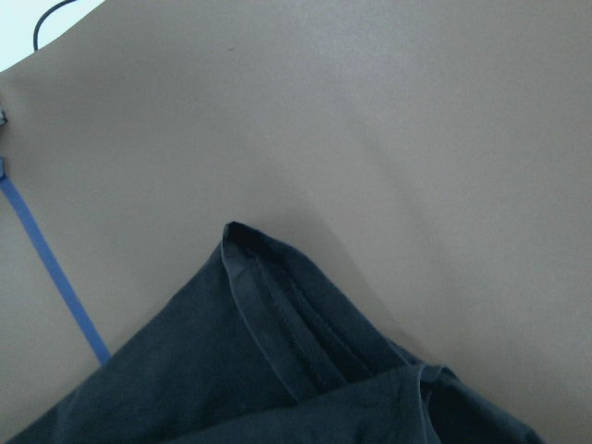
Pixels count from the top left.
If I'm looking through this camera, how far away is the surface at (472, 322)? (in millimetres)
252 millimetres

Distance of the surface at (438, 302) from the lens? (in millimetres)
255 millimetres

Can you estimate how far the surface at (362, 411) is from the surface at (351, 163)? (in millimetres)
143 millimetres

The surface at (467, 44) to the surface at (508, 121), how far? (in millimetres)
51 millimetres

